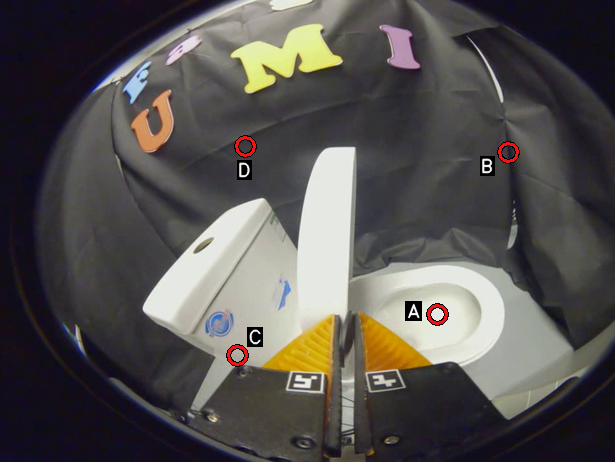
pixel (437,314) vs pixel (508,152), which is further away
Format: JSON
{"result": "pixel (508,152)"}
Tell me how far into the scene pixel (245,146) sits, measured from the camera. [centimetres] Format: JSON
{"result_cm": 81.1}
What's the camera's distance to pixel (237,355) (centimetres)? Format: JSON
{"result_cm": 24.9}
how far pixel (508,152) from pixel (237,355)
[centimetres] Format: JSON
{"result_cm": 123.6}
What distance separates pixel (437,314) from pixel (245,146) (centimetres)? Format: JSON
{"result_cm": 101.1}
